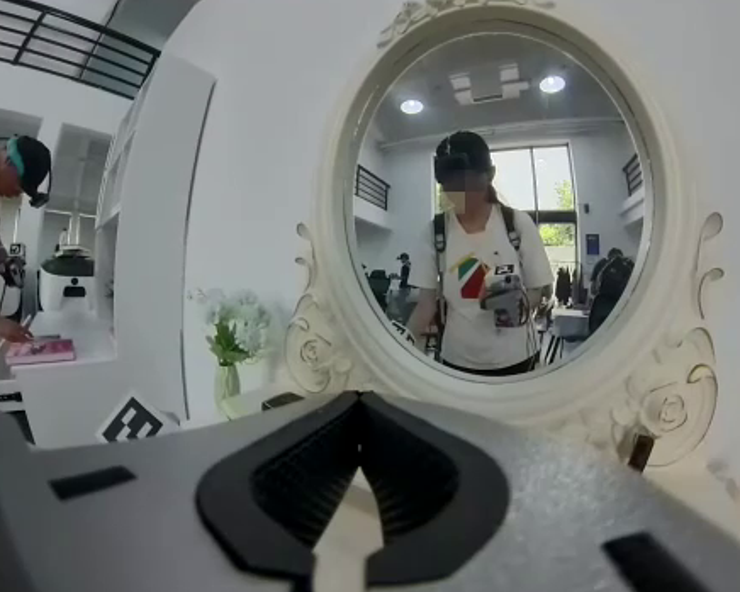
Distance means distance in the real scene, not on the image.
| range the point at (x=375, y=321) to the point at (x=209, y=260) | 596 mm |
| the point at (x=560, y=421) z-depth | 256 mm |
| the point at (x=209, y=260) distance to camera | 695 mm |
| the point at (x=560, y=421) ↔ the point at (x=399, y=44) distance | 616 mm |
| distance from the point at (x=355, y=117) to the point at (x=321, y=206) | 173 mm |
| distance camera to the point at (x=526, y=83) | 287 mm |
| the point at (x=399, y=44) z distance from camera | 324 mm |
| the point at (x=355, y=117) camera depth | 388 mm |
